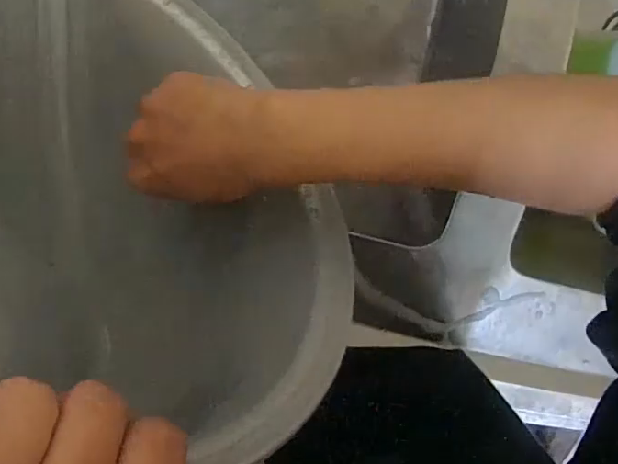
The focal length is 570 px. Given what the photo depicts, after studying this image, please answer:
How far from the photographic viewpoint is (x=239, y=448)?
19.7 cm

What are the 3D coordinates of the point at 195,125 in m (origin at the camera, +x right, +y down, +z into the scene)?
(-0.060, -0.057, 0.293)

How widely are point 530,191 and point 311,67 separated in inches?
20.03

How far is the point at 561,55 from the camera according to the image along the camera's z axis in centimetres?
39.7

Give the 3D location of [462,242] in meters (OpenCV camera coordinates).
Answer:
(0.127, 0.012, 0.455)

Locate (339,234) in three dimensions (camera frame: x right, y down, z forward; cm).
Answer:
(1.8, 0.2, 32.7)

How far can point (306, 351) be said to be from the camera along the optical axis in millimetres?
262

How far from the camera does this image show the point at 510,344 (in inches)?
18.90

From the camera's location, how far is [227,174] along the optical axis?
0.965 feet

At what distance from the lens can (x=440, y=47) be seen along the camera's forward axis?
67.0 centimetres

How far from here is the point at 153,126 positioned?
0.308 metres

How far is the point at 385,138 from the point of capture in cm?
25.8

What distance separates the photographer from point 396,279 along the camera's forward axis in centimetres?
46.4
